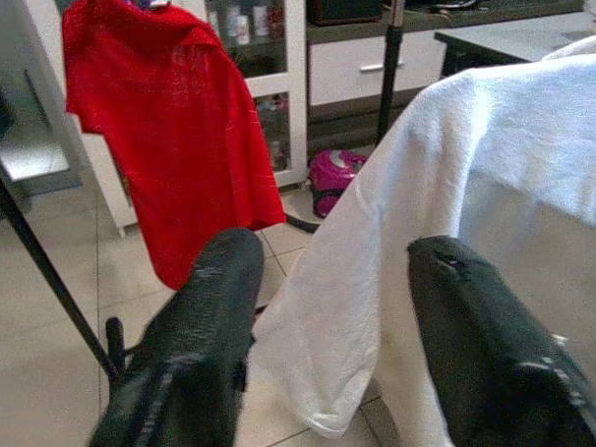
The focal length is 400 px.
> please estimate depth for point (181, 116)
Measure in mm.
588 mm.
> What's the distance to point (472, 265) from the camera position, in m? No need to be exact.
Roughly 0.08 m.
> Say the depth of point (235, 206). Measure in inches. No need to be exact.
Close to 25 in.
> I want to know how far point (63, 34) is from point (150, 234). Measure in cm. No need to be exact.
~37 cm
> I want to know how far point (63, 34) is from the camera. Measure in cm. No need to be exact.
Close to 58 cm.
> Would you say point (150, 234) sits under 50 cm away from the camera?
No
